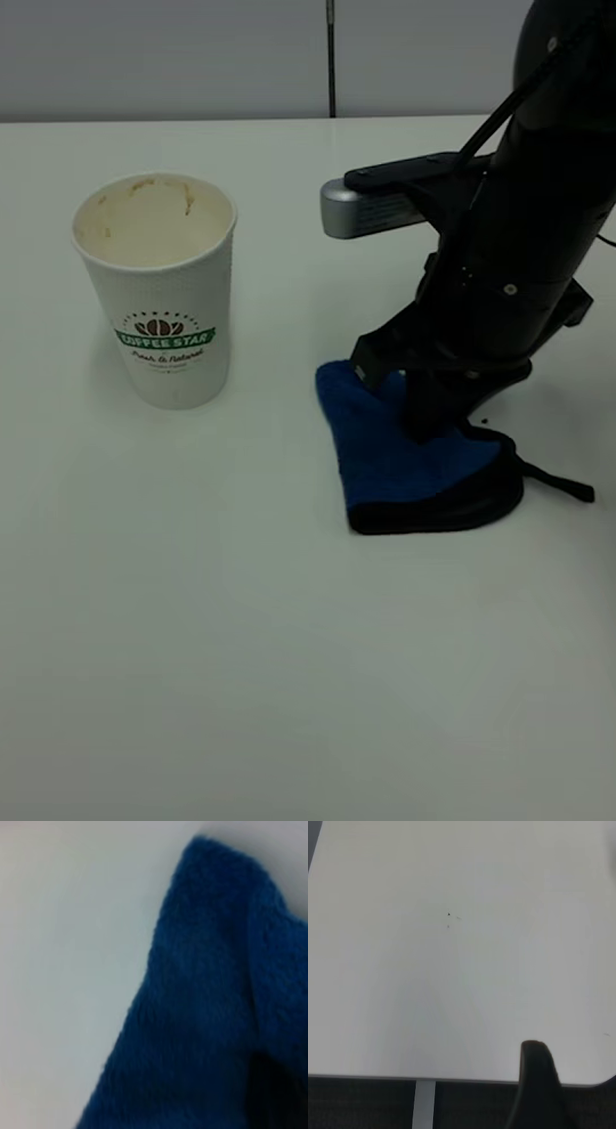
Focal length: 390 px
Looking through the camera, point (239,920) is about 13 cm away.
The range from the camera to the blue rag at (220,1013) is 12 cm.
The distance separating point (63,978) and point (239,920) is roughly 6 cm.
In camera coordinates, point (63,978) has a depth of 14 cm.
The segment joining the blue rag at (220,1013) and point (126,980) has a length of 3 cm.
